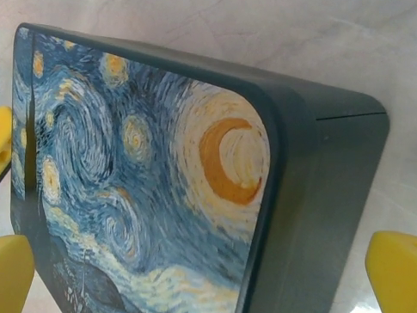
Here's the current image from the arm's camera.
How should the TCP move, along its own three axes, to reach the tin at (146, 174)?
16 millimetres to the left, then 14 millimetres up, then 16 millimetres forward
